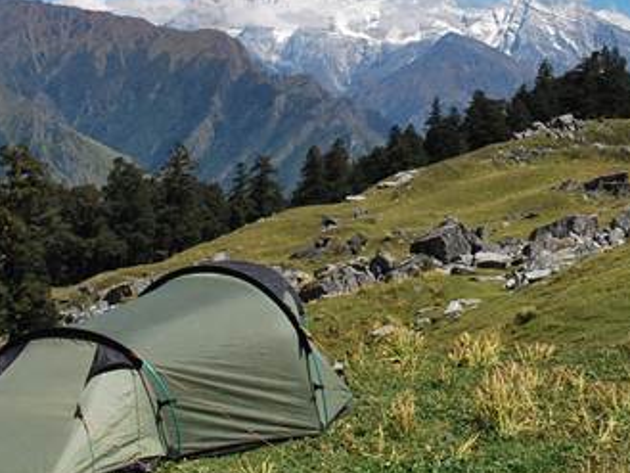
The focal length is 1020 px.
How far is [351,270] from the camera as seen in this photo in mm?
57880

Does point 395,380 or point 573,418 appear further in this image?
point 395,380

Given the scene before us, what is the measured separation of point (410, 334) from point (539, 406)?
46.3 feet

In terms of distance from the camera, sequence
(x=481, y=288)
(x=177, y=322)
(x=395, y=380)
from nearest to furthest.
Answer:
(x=177, y=322), (x=395, y=380), (x=481, y=288)

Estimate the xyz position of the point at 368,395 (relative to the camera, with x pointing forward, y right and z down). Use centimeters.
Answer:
(2252, 120, 347)

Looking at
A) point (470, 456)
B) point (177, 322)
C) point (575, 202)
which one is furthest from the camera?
point (575, 202)

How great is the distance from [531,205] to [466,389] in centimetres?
5679

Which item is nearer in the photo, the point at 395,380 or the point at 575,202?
the point at 395,380

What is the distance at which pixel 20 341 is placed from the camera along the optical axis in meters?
20.1

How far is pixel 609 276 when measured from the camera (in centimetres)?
3822

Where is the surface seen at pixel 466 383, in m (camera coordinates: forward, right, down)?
(22.65, 3.37, 3.28)

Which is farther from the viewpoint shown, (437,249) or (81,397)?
(437,249)

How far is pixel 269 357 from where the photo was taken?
1999cm

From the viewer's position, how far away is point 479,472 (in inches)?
609

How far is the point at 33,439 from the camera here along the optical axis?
58.2 feet

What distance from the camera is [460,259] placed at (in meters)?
57.3

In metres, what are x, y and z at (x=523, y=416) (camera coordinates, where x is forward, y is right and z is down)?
(18.15, 3.74, 3.22)

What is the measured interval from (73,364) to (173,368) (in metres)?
1.73

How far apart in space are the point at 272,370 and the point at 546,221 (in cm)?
5216

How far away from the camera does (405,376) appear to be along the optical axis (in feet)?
80.5

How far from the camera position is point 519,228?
67001 millimetres

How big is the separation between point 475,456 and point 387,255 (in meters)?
43.0

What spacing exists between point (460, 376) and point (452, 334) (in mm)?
13960
